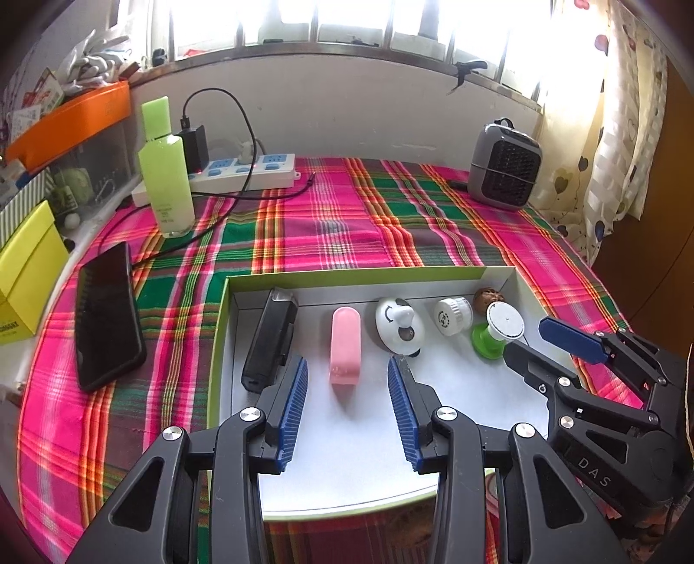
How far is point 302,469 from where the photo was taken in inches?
4.91

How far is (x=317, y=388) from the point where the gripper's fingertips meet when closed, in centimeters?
4.1

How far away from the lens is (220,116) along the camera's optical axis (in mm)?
384

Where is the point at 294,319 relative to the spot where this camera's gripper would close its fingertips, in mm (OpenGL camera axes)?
(-34, 19, -42)

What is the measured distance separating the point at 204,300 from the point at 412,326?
0.16m

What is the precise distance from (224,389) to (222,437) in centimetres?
8.1

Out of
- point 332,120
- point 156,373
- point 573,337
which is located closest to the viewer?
point 573,337

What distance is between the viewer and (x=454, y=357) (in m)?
0.18

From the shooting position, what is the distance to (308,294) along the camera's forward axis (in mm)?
191

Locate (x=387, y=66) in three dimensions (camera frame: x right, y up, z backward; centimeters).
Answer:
(7.8, 43.6, -36.7)

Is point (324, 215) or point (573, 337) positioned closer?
point (573, 337)

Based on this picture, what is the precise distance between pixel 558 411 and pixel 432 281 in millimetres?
137

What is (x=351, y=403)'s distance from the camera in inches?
6.10

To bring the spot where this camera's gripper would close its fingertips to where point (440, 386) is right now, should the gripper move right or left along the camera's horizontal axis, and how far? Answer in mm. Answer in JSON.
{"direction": "right", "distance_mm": 64}

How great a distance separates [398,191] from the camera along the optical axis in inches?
14.00

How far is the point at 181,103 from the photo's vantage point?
337mm

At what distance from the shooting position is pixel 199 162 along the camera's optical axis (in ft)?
0.98

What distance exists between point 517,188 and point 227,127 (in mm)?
526

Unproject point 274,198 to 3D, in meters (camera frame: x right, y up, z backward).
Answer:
(-0.087, 0.115, -0.297)

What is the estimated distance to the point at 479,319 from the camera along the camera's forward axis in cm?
20.6

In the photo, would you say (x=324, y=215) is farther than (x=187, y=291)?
Yes

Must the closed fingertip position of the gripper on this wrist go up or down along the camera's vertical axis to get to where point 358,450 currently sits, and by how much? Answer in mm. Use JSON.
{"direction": "down", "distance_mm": 55}

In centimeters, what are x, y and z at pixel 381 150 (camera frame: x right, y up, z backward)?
(7.2, 30.5, -50.2)

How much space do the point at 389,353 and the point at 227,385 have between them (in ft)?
0.36

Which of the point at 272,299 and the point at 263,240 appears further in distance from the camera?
the point at 263,240

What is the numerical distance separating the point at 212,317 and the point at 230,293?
32 mm

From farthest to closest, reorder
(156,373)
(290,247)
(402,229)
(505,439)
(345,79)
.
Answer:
(345,79) > (402,229) > (290,247) > (156,373) > (505,439)
